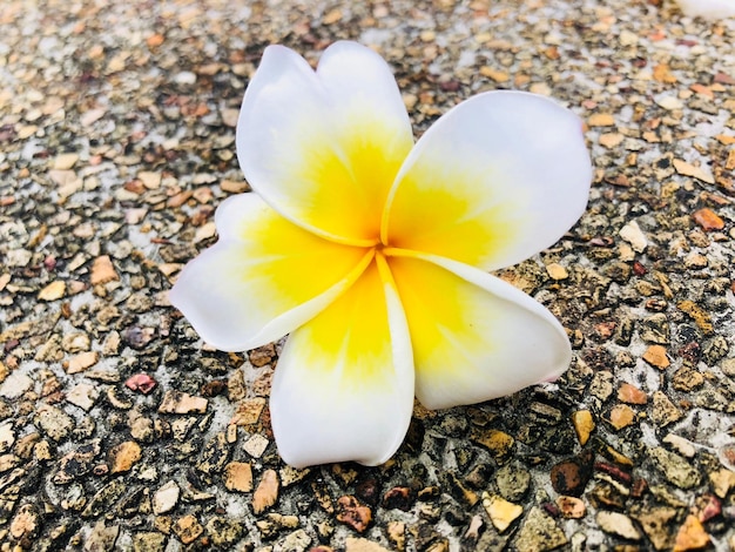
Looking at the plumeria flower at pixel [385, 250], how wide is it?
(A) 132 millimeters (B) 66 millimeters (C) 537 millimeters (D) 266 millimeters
(B) 66 millimeters

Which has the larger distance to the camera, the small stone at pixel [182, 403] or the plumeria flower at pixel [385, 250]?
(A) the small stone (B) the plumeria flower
(A) the small stone

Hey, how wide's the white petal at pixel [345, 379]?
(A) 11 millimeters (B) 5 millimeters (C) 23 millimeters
(C) 23 millimeters

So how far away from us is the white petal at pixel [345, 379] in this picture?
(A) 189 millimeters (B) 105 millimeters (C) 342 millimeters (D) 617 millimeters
(A) 189 millimeters

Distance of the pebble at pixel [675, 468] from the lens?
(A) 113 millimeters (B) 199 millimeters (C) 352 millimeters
(B) 199 millimeters

